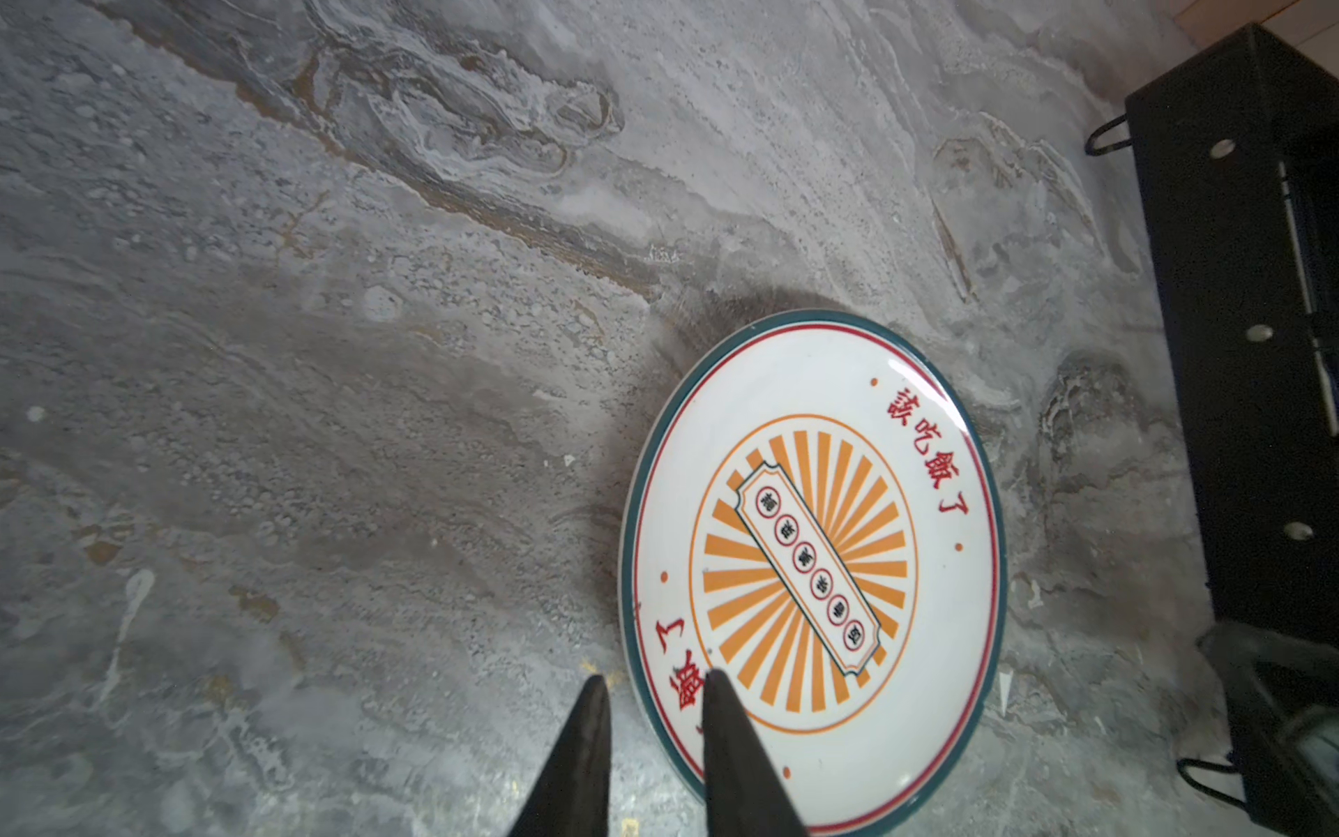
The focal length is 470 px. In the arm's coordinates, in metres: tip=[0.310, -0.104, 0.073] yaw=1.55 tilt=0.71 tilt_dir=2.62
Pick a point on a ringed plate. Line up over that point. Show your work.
Ringed plate: pixel (811, 568)
Going straight down, the gripper lands at: (576, 629)
Gap right in the picture ≈ 0.092 m
Gap up in the picture ≈ 0.014 m
Picture right, in the arm's axes = (cos(yaw), sin(yaw)) = (cos(1.55), sin(1.55)) = (0.021, 1.000)
Picture up, in the arm's axes = (-sin(yaw), cos(yaw)) = (-1.000, 0.021)
Move = gap right × picture right + gap up × picture up = 0.092 × (0.021, 1.000) + 0.014 × (-1.000, 0.021) = (-0.012, 0.092) m
Goal = tip + move = (0.310, -0.104) + (-0.012, 0.092) = (0.298, -0.012) m
Length of the move = √((-0.012)² + 0.092²) = 0.093 m
Lined up already (within 0.02 m)? 0.093 ≥ 0.02, so no
